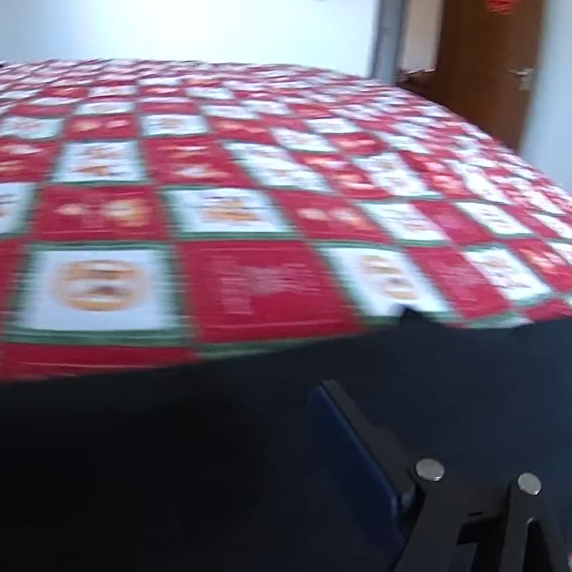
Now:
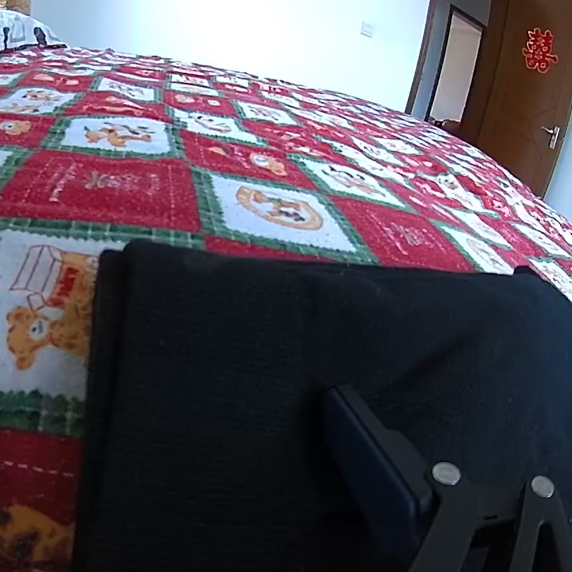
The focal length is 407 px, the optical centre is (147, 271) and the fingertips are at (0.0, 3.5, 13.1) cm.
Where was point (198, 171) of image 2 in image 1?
[29, 252]
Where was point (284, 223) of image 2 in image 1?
[90, 306]
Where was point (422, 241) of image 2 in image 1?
[282, 285]
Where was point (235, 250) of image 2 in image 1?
[14, 358]
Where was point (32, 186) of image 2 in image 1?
out of view
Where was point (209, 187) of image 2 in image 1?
[29, 274]
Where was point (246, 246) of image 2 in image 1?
[31, 348]
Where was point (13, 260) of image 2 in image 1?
out of view
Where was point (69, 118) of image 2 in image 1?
out of view
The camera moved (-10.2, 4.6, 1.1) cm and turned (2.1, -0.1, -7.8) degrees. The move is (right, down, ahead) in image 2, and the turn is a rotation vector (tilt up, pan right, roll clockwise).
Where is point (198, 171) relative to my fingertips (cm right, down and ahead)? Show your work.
In image 1: (29, 252)
Lens distortion: small
With the camera's turn undone = (29, 252) rotated by (-2.1, 0.1, 7.8) degrees = (33, 251)
Parallax in x = 33 - 198 = -165 px
Pixels from centre = 33 - 147 = -114 px
Depth = (focal length * move right - pixels from centre * move ahead) / parallax = (407 * (-10.2) - (-114) * 1.1) / (-165) = (-4151.4 - (-125.4)) / (-165) = -4026 / (-165) = 24.4 cm
Right of the camera ≈ 3.1 cm
Down from the camera ≈ -6.2 cm
From the fingertips = (right, down, depth) - fingertips = (3.1, -6.2, 24.4) - (0.0, 3.5, 13.1) = (3.1, -9.7, 11.3) cm
Between the fingers? no
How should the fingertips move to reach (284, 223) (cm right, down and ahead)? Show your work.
In image 1: (90, 306)
Lens distortion: small
With the camera's turn undone = (90, 306) rotated by (-2.1, 0.1, 7.8) degrees = (85, 313)
Parallax in x = 85 - 284 = -199 px
Pixels from centre = 85 - 147 = -62 px
Depth = (focal length * move right - pixels from centre * move ahead) / parallax = (407 * (-10.2) - (-62) * 1.1) / (-199) = (-4151.4 - (-68.2)) / (-199) = -4083.2 / (-199) = 20.5 cm
Right of the camera ≈ 7.2 cm
Down from the camera ≈ -2.5 cm
From the fingertips = (right, down, depth) - fingertips = (7.2, -2.5, 20.5) - (0.0, 3.5, 13.1) = (7.2, -6.0, 7.4) cm
Between the fingers? no
